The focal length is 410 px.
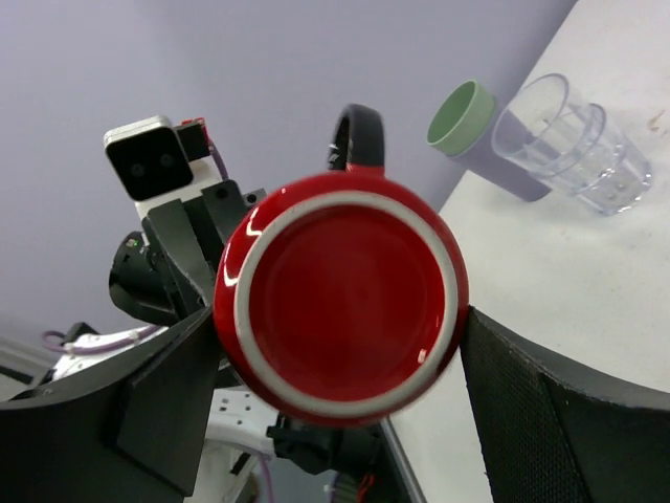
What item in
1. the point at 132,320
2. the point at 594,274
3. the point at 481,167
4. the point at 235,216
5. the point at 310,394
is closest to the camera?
the point at 310,394

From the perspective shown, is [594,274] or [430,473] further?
[430,473]

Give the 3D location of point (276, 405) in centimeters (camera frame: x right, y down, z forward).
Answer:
(-2.0, 4.4, 12.2)

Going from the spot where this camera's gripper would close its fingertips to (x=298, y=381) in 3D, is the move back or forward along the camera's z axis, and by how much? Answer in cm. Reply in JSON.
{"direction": "back", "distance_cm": 2.6}

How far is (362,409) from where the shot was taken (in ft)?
0.400

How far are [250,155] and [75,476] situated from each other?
2.166 ft

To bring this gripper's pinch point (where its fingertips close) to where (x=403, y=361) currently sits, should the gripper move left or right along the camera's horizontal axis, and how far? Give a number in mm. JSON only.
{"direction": "right", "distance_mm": 20}

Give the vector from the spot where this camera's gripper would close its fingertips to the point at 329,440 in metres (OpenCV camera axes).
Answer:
(-0.016, 0.201, 0.344)

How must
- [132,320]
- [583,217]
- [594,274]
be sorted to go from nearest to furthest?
[594,274] → [583,217] → [132,320]

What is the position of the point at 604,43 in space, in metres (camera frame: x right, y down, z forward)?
(0.354, -0.291, 0.552)

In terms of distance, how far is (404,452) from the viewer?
515mm

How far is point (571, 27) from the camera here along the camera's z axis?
2.112 ft

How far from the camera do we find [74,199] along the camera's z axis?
0.655 m

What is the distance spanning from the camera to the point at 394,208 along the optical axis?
0.123 metres

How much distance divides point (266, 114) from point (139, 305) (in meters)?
0.433

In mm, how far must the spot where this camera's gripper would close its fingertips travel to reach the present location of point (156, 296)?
238

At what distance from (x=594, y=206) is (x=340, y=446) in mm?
394

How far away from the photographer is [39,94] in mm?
603

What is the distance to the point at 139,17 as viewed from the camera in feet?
1.959

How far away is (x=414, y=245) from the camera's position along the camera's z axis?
12.7cm

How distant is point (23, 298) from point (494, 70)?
35.25 inches

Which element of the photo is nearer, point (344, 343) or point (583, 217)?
point (344, 343)

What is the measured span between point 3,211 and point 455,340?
2.535 feet

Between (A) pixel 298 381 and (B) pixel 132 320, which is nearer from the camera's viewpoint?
(A) pixel 298 381

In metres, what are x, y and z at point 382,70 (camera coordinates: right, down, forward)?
(0.065, -0.311, 0.681)

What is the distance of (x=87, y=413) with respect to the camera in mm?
69

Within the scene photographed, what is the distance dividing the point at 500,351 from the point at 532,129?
0.363 meters
